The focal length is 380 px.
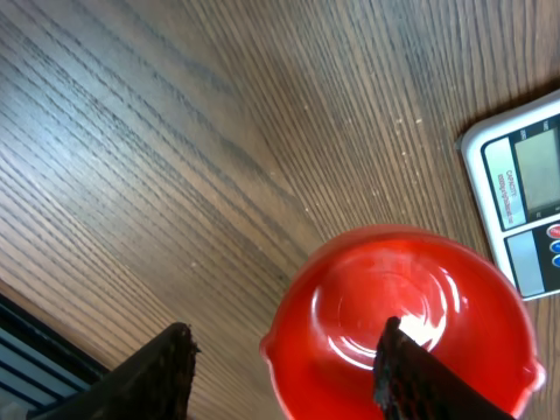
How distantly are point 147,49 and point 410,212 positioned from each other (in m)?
0.173

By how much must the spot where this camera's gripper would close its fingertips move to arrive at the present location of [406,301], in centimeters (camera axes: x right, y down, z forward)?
(3.1, -1.0, 0.2)

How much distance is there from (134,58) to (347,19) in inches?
3.92

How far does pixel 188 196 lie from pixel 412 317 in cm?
15.5

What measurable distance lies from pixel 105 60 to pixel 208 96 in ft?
0.159

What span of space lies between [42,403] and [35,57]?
0.275 m

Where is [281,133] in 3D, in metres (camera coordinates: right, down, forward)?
(0.001, -0.041, 0.202)

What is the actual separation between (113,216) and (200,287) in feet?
0.247

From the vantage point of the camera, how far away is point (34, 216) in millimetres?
223

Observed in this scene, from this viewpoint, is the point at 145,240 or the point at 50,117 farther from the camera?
the point at 145,240

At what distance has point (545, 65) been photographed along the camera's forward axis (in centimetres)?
18.9

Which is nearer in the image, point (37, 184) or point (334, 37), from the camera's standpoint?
point (334, 37)

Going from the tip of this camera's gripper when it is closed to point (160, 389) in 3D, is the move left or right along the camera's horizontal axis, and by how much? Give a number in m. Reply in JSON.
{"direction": "left", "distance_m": 0.025}

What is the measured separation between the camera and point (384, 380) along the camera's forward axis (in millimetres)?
88

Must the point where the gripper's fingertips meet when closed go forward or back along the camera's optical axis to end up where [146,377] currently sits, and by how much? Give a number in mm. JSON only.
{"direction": "back", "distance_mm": 28}

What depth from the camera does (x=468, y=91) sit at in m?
0.194

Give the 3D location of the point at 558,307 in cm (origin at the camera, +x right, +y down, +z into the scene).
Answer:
(22.8, 8.0, 30.0)

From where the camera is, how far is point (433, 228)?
24.5cm

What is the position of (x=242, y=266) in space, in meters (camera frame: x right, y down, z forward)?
(-0.025, 0.038, 0.253)

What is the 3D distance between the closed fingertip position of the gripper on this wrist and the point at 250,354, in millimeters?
229

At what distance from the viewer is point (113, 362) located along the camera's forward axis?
303 millimetres

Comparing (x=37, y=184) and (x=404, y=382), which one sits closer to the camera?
(x=404, y=382)

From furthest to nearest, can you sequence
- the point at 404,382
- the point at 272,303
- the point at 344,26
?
the point at 272,303
the point at 344,26
the point at 404,382

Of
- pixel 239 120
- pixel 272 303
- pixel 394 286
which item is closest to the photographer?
pixel 394 286

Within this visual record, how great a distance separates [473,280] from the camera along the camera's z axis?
0.089m

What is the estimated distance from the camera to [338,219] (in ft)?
0.776

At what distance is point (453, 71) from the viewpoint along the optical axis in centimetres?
18.8
